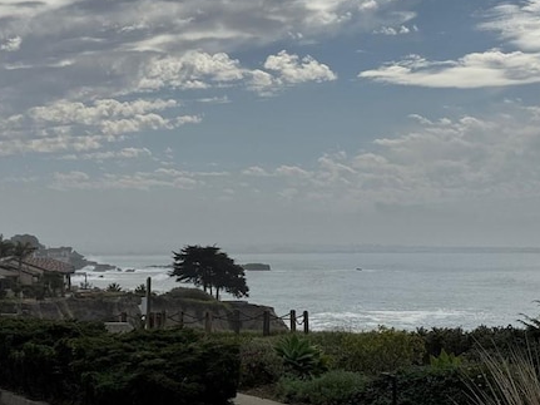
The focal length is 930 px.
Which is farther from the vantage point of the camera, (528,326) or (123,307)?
(123,307)

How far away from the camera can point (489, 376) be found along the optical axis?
12.0m

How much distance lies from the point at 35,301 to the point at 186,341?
6430cm

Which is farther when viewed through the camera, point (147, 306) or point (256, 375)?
point (147, 306)

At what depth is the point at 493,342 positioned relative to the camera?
1470cm

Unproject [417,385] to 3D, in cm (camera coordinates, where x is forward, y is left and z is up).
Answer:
(1232, -192, -239)

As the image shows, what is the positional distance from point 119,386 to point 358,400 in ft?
10.6

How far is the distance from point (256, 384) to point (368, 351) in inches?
73.1

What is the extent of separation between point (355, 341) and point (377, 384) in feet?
9.26

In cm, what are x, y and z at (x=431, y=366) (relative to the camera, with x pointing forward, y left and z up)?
(1312, -224, -228)

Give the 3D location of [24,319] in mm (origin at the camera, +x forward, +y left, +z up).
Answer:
(17308, 4608, -2190)

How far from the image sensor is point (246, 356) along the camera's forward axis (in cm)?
1522

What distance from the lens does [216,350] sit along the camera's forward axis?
1219 cm

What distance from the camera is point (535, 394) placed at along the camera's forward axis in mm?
5731

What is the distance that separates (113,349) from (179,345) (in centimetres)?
93

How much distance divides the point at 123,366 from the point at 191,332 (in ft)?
7.65

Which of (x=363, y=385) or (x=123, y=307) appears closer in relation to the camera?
(x=363, y=385)

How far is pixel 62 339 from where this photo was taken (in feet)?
46.1

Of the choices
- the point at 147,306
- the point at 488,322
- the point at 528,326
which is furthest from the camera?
the point at 488,322

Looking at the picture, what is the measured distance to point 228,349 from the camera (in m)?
12.2

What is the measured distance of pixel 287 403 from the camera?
1333 cm

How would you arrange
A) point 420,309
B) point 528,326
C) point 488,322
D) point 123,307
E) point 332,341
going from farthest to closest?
point 123,307 → point 420,309 → point 488,322 → point 332,341 → point 528,326

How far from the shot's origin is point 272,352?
1537 centimetres
